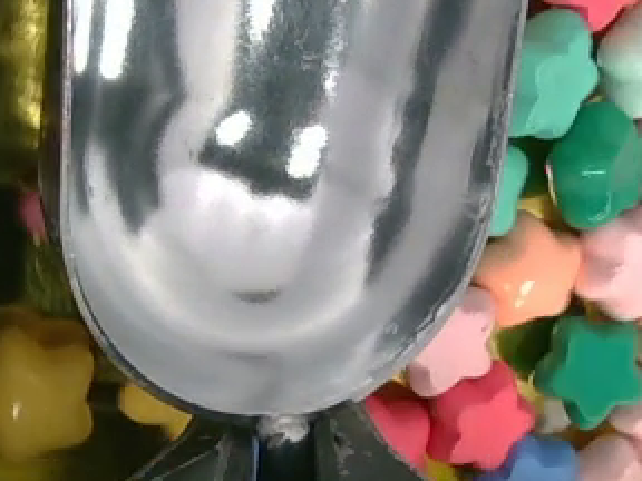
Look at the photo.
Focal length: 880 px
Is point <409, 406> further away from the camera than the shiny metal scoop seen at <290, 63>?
yes
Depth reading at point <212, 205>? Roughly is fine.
About 107 mm.
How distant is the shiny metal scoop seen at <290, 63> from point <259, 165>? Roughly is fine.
~13 mm
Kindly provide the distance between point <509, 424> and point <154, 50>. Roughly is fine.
I'd say 115 mm.
